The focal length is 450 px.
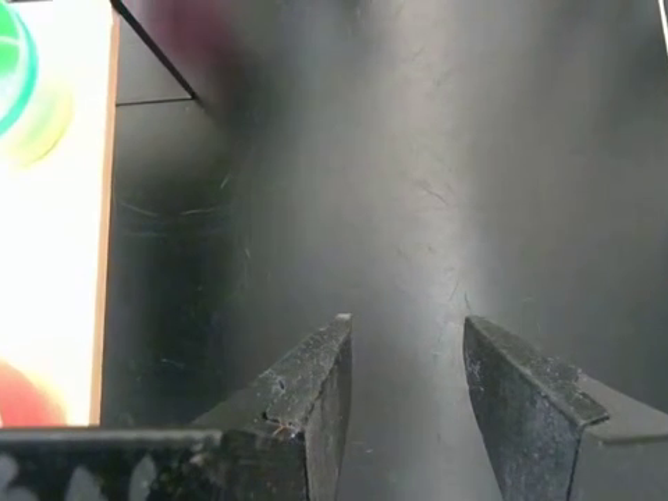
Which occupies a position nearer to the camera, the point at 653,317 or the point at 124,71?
the point at 653,317

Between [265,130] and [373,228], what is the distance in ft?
0.525

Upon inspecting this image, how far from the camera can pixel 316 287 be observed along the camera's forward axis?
45.3 cm

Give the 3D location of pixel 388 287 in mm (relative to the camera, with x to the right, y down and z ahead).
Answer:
(55, 36, 443)

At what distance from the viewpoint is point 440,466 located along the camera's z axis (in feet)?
1.339

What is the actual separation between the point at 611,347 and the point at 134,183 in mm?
512

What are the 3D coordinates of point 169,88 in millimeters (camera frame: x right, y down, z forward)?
(-182, -180, 514)

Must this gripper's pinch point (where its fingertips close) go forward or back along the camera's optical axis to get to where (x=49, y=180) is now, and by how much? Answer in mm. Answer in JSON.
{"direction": "forward", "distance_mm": 235}

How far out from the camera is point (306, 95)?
49.1 centimetres

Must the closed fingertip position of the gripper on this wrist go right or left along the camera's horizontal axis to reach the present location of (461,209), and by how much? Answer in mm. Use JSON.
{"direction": "right", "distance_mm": 110}

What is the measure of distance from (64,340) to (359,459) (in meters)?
0.267

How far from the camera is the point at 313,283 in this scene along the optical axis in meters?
0.454

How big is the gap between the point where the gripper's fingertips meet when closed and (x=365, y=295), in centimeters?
33.8

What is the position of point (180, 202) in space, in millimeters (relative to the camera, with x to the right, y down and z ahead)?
(-161, -50, 488)

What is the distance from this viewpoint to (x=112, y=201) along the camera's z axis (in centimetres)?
49.8

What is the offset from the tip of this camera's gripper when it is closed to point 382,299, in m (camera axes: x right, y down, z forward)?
(0.029, 0.029, 0.334)

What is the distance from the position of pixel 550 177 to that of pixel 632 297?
141 millimetres

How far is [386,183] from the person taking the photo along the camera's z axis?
1.518 ft

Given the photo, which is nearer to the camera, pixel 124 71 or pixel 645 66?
pixel 645 66

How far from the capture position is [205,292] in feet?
1.530

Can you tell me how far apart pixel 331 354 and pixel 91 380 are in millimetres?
293

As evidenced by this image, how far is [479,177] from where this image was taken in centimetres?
45.1

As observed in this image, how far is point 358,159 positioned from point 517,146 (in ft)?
0.539

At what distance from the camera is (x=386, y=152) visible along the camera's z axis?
468 millimetres
